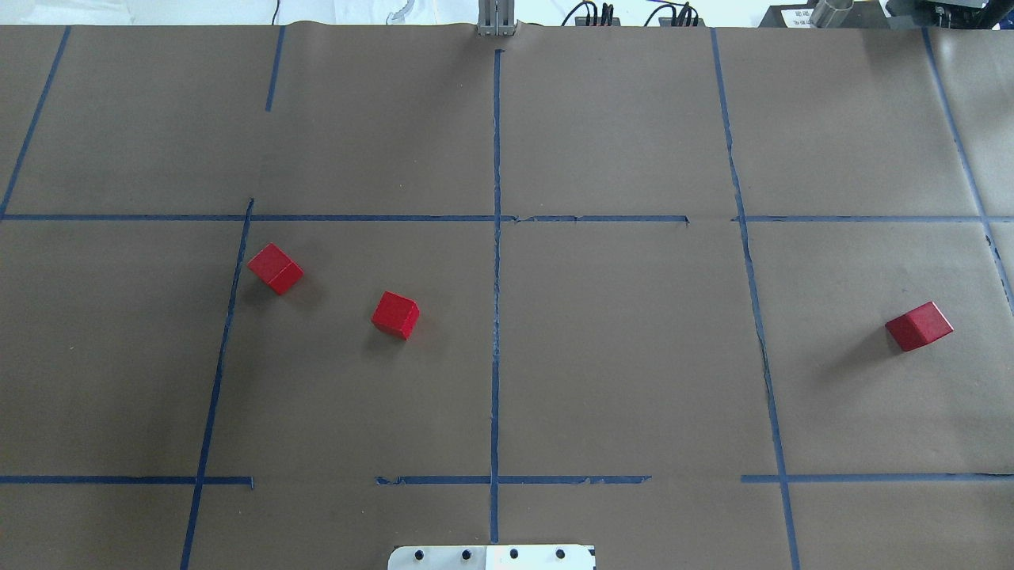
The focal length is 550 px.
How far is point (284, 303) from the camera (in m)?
0.848
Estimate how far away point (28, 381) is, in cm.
79.3
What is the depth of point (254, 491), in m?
0.751
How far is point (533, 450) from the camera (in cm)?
77.1
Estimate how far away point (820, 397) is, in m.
0.800
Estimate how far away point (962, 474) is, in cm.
76.6
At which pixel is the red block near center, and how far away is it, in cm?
(395, 314), 78.8 cm
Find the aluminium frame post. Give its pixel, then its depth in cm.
(495, 18), 98.9 cm
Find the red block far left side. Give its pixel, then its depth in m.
(281, 273), 0.807 m
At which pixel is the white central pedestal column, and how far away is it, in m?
(425, 556), 0.711 m
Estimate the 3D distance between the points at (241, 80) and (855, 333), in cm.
110.4
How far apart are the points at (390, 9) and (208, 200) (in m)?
0.591
